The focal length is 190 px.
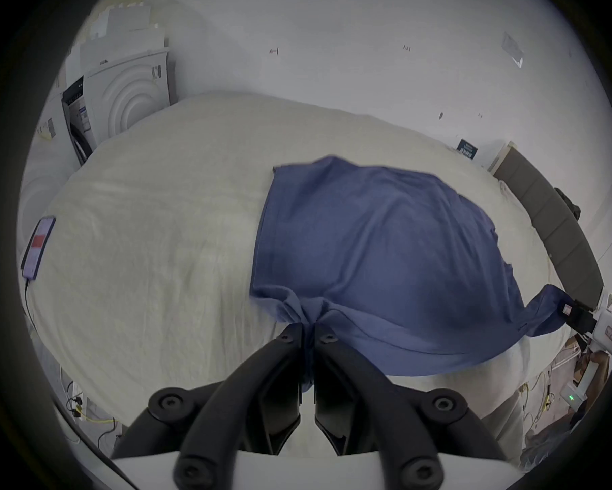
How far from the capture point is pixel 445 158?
2.225 feet

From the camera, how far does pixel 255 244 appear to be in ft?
0.817

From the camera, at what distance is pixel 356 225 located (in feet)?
0.993

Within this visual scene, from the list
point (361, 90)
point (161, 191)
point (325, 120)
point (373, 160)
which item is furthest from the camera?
point (361, 90)

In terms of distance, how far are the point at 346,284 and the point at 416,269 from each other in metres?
0.128

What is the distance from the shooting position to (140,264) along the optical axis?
197mm

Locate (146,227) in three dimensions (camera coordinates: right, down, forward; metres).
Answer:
(-0.248, -0.026, 0.230)

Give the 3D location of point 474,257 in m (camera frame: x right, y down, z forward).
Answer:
(0.372, 0.028, 0.314)

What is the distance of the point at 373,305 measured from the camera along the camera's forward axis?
9.12 inches

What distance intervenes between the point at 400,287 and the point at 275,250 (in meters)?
0.186

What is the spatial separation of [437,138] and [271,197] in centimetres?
120.1

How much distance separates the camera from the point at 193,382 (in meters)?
0.143

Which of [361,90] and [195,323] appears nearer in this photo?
[195,323]

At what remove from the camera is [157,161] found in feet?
1.057

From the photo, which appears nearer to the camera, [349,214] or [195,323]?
[195,323]

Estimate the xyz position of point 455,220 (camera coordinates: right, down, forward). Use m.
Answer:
(0.355, -0.058, 0.362)

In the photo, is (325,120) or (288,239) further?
(325,120)

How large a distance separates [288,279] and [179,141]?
463 millimetres

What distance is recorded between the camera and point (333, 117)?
668mm

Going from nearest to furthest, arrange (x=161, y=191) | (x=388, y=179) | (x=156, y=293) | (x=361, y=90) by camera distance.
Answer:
(x=156, y=293) → (x=161, y=191) → (x=388, y=179) → (x=361, y=90)

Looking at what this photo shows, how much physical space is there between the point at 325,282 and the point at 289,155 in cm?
29.6

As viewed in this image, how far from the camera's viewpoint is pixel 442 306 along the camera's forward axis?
0.241 metres

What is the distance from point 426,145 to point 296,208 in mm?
832
